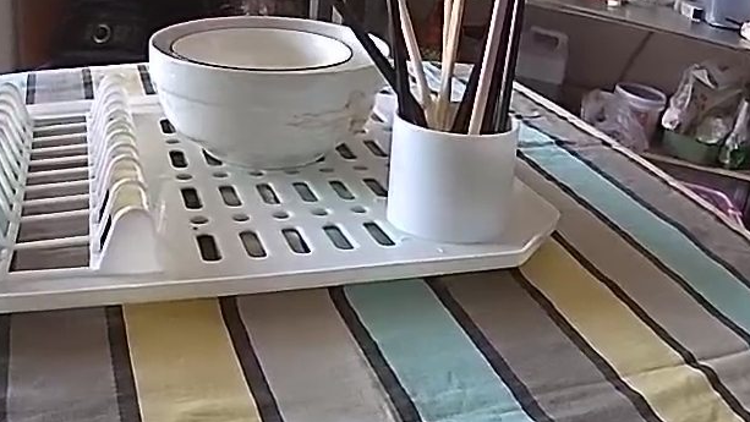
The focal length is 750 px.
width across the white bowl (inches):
5.2
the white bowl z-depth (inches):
16.3
